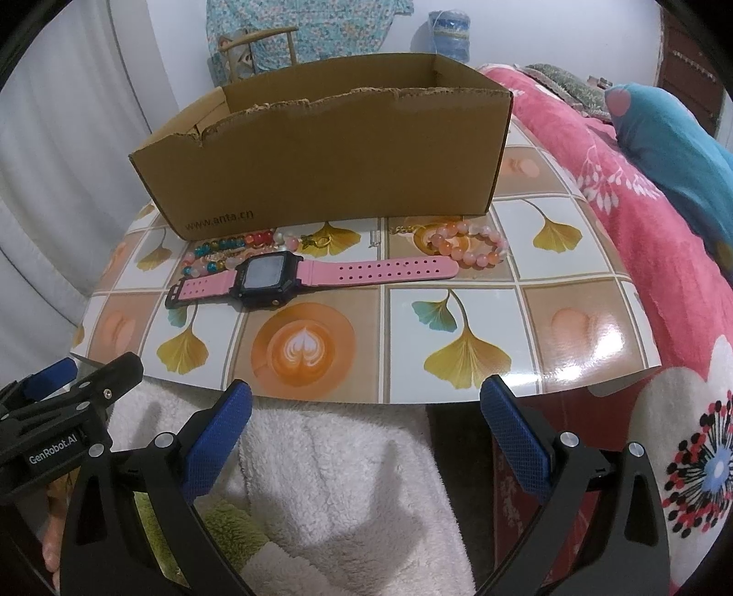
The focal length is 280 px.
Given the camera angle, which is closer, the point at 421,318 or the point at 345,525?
the point at 345,525

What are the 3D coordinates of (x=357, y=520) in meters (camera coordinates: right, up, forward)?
(-0.003, -0.118, 0.120)

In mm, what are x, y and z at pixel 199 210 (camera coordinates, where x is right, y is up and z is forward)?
(-153, 86, 221)

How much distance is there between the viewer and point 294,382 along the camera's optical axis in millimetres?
161

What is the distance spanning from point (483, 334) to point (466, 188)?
4.91 inches

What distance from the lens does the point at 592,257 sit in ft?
0.60

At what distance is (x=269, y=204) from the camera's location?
0.734 feet

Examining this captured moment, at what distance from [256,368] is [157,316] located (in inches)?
4.60

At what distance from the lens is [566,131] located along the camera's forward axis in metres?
0.30

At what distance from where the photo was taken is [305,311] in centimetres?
18.9

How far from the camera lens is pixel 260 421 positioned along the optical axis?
15.3 centimetres

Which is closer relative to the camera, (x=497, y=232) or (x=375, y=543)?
(x=375, y=543)

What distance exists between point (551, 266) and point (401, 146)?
151 millimetres

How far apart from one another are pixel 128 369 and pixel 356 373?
12.9cm

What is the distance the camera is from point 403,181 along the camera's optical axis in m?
0.21

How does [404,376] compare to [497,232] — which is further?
[497,232]

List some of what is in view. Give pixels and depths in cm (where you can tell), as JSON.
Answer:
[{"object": "patterned mat", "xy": [573, 320], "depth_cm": 16.4}, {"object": "multicoloured bead bracelet", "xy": [225, 252]}, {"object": "pink-strapped watch", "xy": [297, 275], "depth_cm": 18.3}, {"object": "pink floral blanket", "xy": [641, 220]}, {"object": "open cardboard box", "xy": [329, 150], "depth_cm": 18.3}, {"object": "pink-orange bead bracelet", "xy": [467, 245]}]

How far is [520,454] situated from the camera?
0.07m
